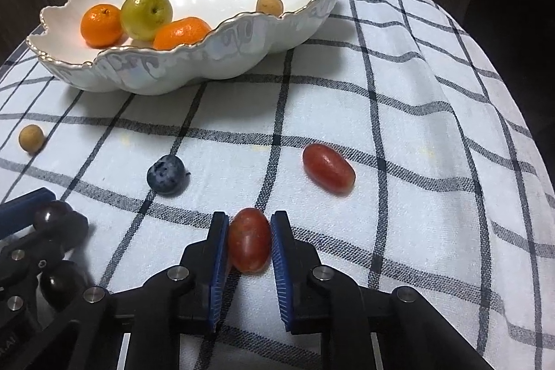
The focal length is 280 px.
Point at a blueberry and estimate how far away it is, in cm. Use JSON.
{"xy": [167, 174], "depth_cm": 14.0}
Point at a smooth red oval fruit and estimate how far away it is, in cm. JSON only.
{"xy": [248, 236], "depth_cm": 11.3}
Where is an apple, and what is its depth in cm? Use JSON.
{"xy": [147, 9], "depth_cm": 20.5}
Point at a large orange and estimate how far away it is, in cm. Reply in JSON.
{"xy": [188, 30], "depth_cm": 17.4}
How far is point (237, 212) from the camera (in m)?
0.136
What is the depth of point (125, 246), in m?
0.129
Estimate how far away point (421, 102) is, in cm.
15.8
